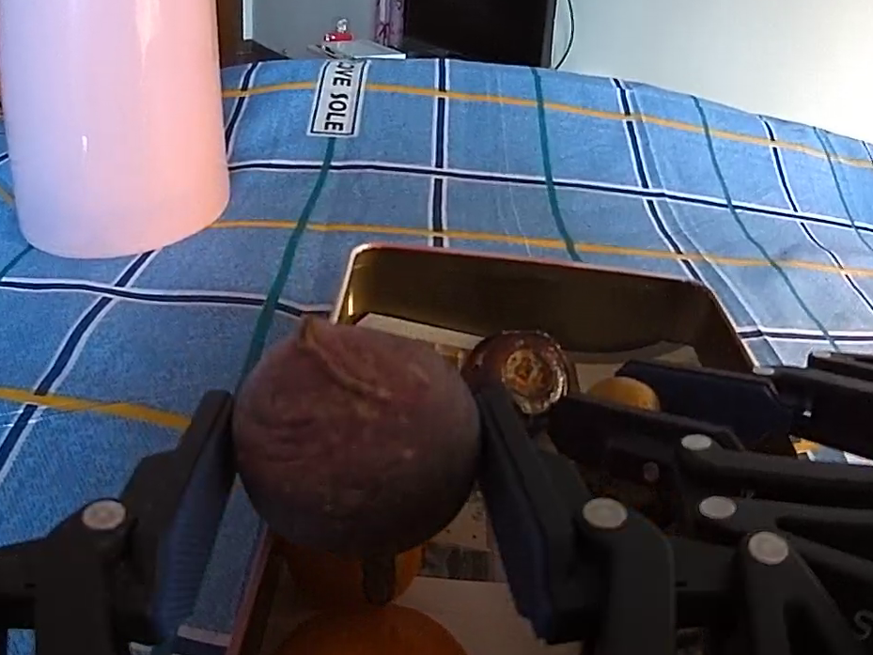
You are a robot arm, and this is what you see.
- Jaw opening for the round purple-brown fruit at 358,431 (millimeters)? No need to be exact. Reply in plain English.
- Edge to edge, the round purple-brown fruit at 358,431 spans 43 mm.
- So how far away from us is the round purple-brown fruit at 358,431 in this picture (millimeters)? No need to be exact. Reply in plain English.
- The depth of the round purple-brown fruit at 358,431 is 88 mm.
